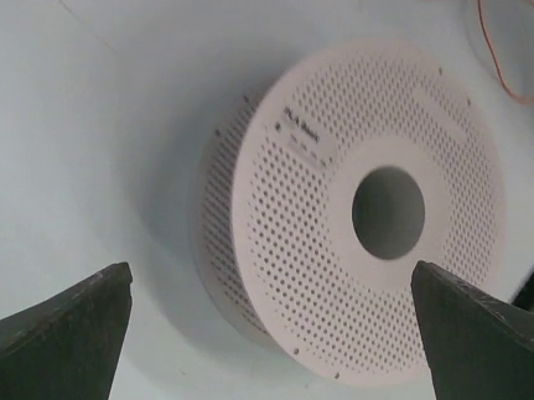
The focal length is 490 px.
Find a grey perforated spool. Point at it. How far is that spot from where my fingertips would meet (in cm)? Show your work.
Where the fingertips would meet: at (270, 273), depth: about 14.9 cm
Grey perforated spool: at (306, 274), depth: about 25.1 cm
Ahead = object depth - fingertip depth = 25.1 - 14.9 = 10.2 cm
Right of the fingertips: about 1.7 cm
Down from the fingertips: about 1.3 cm
Distance = sqrt(ahead^2 + right^2 + down^2) = sqrt(10.2^2 + 1.7^2 + 1.3^2) = 10.4 cm
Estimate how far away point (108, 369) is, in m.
0.13
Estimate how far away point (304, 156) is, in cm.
25.1
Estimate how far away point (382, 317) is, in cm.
27.3
